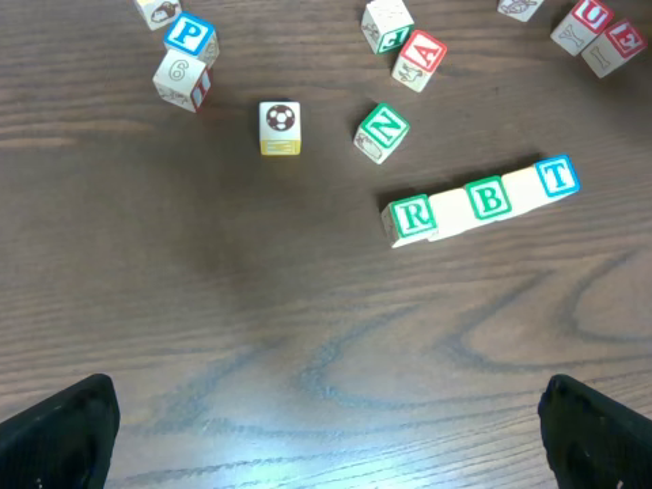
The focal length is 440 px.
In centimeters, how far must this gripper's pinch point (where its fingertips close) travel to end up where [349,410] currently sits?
24.1

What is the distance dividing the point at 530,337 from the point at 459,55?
0.808 ft

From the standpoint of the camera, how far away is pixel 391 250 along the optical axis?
0.345 m

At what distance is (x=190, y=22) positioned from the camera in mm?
332

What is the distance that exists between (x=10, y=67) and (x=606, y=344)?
0.521 meters

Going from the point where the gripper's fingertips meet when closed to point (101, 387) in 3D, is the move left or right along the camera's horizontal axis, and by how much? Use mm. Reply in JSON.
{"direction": "left", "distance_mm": 46}

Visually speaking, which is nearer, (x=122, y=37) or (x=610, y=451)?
(x=610, y=451)

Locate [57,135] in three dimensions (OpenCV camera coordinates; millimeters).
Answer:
(-207, -84, 337)

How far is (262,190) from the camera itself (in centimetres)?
34.4

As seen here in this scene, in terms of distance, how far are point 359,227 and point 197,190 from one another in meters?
0.128

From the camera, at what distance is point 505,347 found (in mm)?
340

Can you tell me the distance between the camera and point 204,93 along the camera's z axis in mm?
348

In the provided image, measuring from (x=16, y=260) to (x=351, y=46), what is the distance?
12.21 inches

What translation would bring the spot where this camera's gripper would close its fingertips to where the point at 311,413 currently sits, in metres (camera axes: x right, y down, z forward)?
(-0.009, 0.087, 0.221)

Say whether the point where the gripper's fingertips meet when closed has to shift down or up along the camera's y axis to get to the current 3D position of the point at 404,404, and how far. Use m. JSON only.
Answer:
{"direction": "down", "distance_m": 0.084}

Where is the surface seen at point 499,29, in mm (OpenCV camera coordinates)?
(156, -194, 395)

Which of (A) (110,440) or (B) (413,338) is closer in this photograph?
(A) (110,440)

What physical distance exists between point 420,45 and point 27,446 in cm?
35.7

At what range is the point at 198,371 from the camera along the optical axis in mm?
314

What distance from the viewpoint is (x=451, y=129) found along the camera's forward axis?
0.371m

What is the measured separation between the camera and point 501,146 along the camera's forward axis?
372mm

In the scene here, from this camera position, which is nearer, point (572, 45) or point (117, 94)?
point (117, 94)

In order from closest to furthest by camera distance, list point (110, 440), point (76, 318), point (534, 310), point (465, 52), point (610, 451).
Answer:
point (610, 451), point (110, 440), point (76, 318), point (534, 310), point (465, 52)

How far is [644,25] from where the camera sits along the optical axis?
41.2 centimetres

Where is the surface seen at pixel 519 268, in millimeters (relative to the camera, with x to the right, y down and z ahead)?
(155, 19, 353)

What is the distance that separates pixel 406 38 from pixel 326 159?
0.417 feet

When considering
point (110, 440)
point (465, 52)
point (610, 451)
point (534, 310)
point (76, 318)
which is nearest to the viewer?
point (610, 451)
